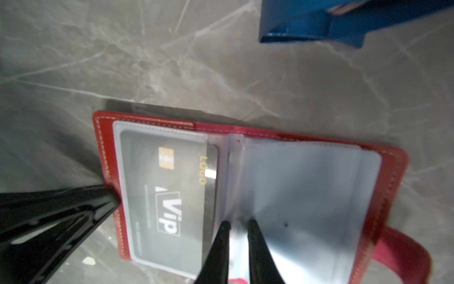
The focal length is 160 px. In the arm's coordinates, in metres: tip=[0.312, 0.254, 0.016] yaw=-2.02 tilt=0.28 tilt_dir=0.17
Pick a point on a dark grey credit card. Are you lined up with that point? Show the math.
Dark grey credit card: pixel (167, 187)
Where the gripper would land: (232, 230)
Offset right in the picture ≈ -0.040 m
Offset up in the picture ≈ 0.023 m
Picture right, in the arm's axes = (cos(yaw), sin(yaw)) = (cos(-2.02), sin(-2.02)) = (-0.434, -0.901)
Picture up, in the arm's axes = (-sin(yaw), cos(yaw)) = (0.901, -0.434)
Move = offset right × picture right + offset up × picture up = -0.040 × (-0.434, -0.901) + 0.023 × (0.901, -0.434) = (0.038, 0.026) m
Goal = tip + move = (0.312, 0.254) + (0.038, 0.026) = (0.350, 0.280) m
Length of the move = √(0.038² + 0.026²) = 0.046 m
Lined up (within 0.02 m)? 0.046 ≥ 0.02, so no
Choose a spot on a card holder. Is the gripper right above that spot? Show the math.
Card holder: pixel (393, 172)
Where the gripper would land: (232, 230)
Offset right in the picture ≈ 0.078 m
Offset up in the picture ≈ 0.039 m
Picture right, in the arm's axes = (cos(yaw), sin(yaw)) = (cos(-2.02), sin(-2.02)) = (-0.434, -0.901)
Picture up, in the arm's axes = (-sin(yaw), cos(yaw)) = (0.901, -0.434)
Move = offset right × picture right + offset up × picture up = 0.078 × (-0.434, -0.901) + 0.039 × (0.901, -0.434) = (0.001, -0.087) m
Goal = tip + move = (0.312, 0.254) + (0.001, -0.087) = (0.313, 0.167) m
Length of the move = √(0.001² + (-0.087)²) = 0.087 m
Lined up (within 0.02 m)? 0.087 ≥ 0.02, so no
